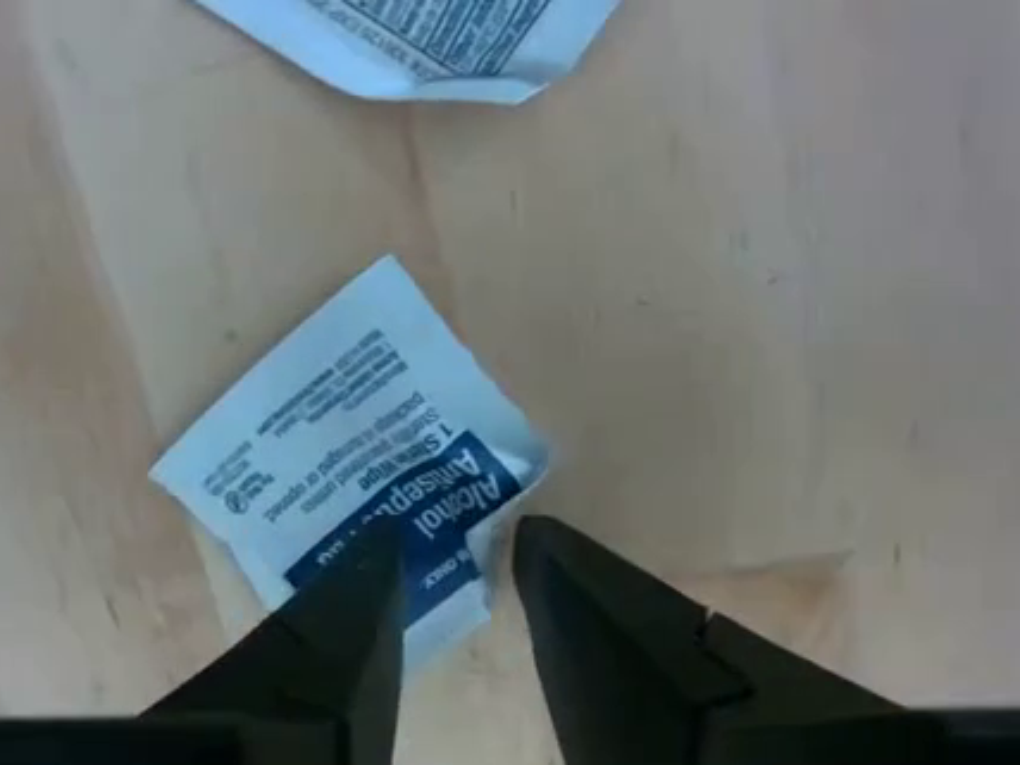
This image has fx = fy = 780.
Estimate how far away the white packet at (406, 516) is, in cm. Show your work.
Real span ≈ 4.1 cm
Edge pixels: (263, 358), (487, 605)
Span in pixels = √((487 - 263)² + (605 - 358)²) = 333 px
Depth = focal length × real span / span in pixels = 780 × 4.1 / 333 = 9.6 cm
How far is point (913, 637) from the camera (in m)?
0.096
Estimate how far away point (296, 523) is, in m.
0.096
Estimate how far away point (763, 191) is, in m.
0.083
